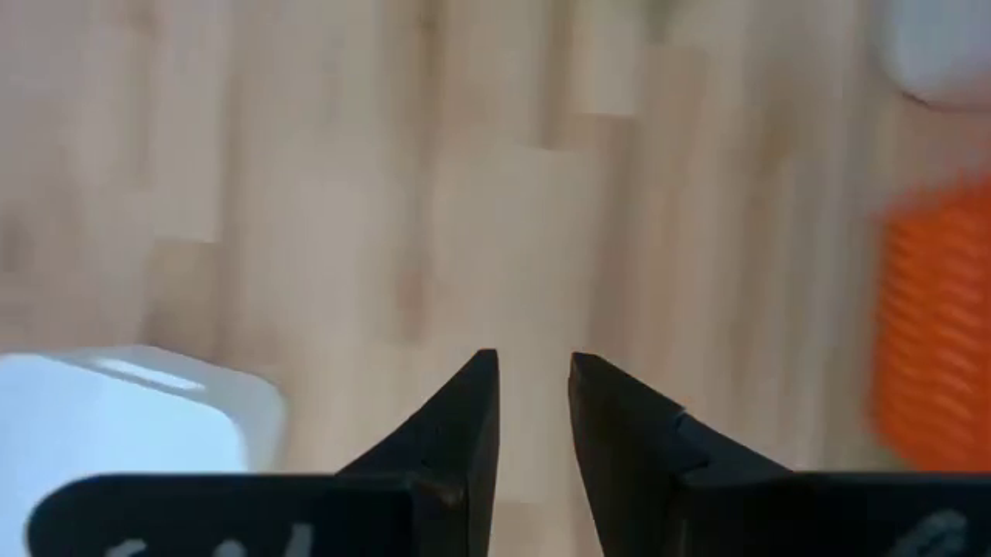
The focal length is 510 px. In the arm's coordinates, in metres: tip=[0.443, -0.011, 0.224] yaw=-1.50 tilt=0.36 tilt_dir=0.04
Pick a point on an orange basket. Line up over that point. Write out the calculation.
Orange basket: at (934, 308)
Where the gripper would land: (506, 309)
Gap right in the picture ≈ 0.248 m
Gap up in the picture ≈ 0.003 m
Picture right, in the arm's axes = (cos(yaw), sin(yaw)) = (cos(-1.50), sin(-1.50)) = (0.071, -0.997)
Picture up, in the arm's axes = (-sin(yaw), cos(yaw)) = (0.997, 0.071)
Move = gap right × picture right + gap up × picture up = 0.248 × (0.071, -0.997) + 0.003 × (0.997, 0.071) = (0.021, -0.247) m
New position = tip + move = (0.443, -0.011) + (0.021, -0.247) = (0.464, -0.258) m
Distance to move = √(0.021² + (-0.247)²) = 0.248 m
Lined up before moving (within 0.02 m)? 0.248 ≥ 0.02, so no
